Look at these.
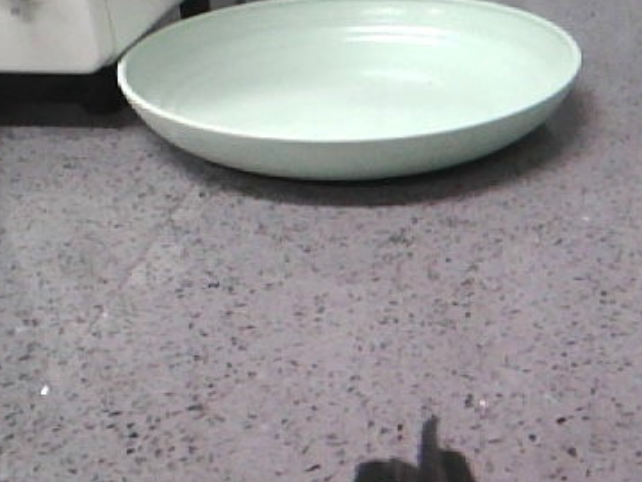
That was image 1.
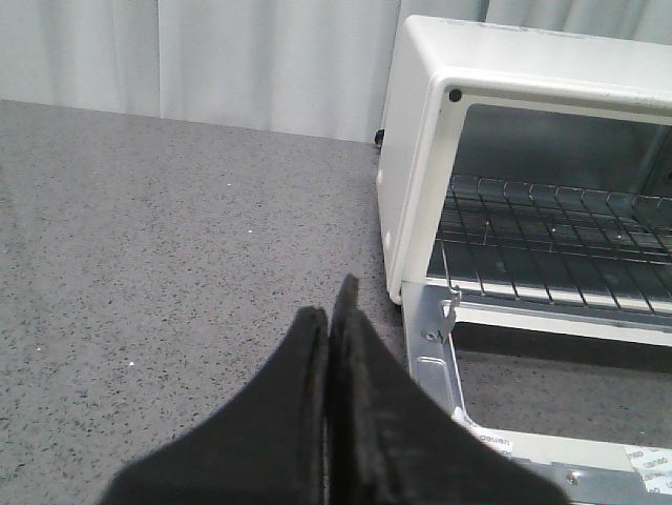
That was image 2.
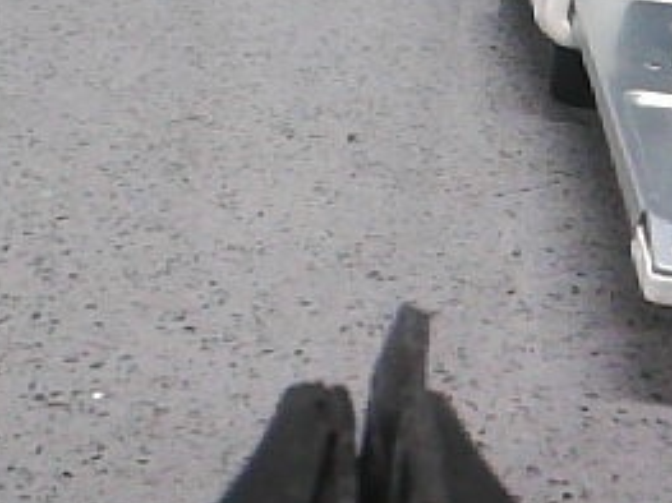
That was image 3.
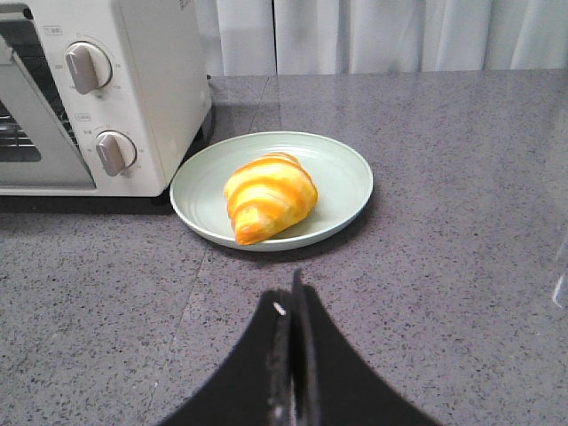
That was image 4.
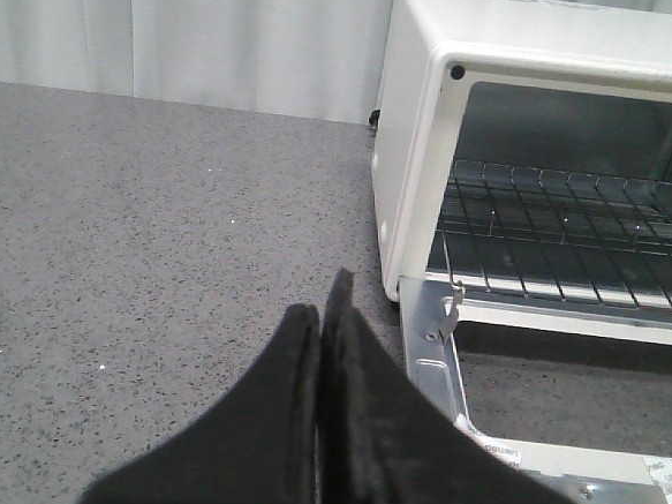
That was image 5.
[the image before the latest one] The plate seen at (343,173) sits 452 millimeters from the camera.
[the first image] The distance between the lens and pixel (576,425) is 209 millimeters.
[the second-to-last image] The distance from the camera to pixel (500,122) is 552 millimeters.
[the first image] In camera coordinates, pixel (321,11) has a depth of 470 millimeters.
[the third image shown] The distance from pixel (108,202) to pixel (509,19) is 222 millimeters.
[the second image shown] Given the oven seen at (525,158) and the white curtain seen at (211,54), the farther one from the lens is the white curtain.
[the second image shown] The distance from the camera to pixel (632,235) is 528 millimeters.
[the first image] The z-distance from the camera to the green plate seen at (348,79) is 429 millimeters.
